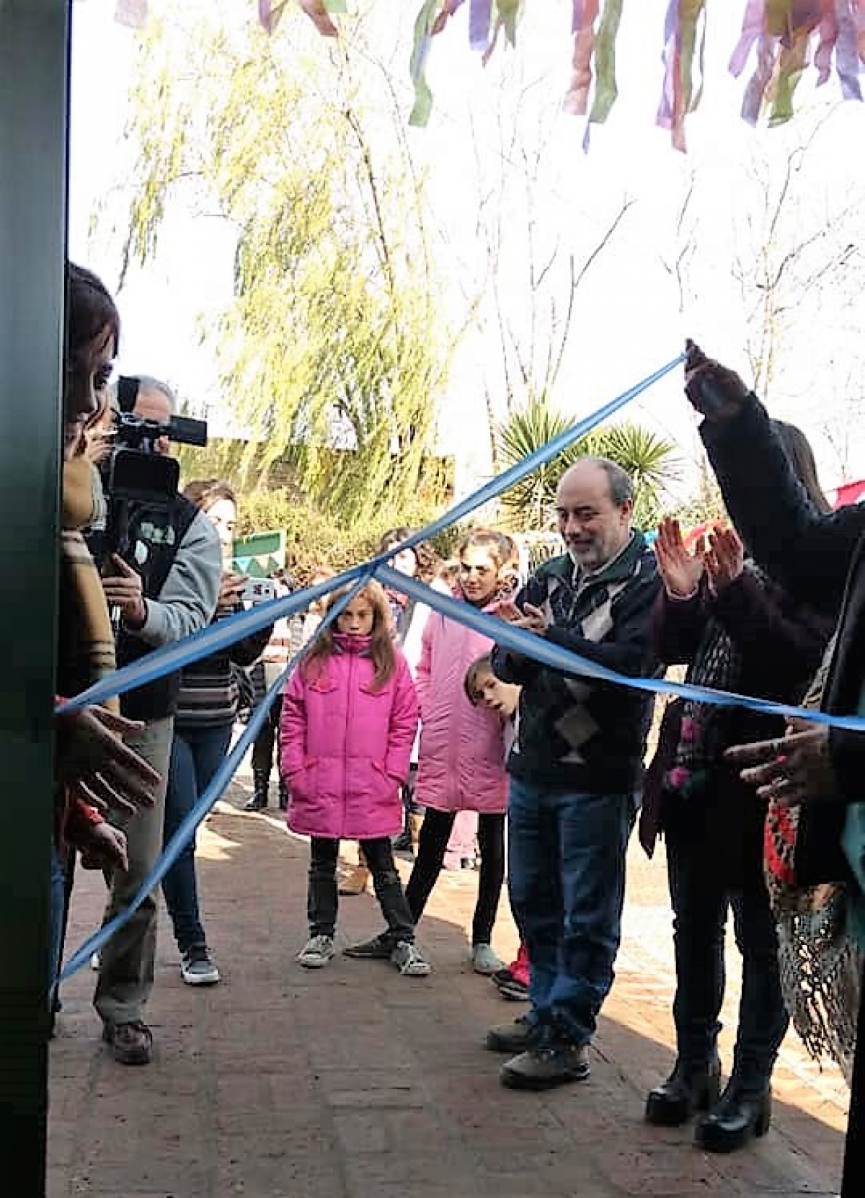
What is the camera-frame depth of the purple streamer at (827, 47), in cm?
206.4
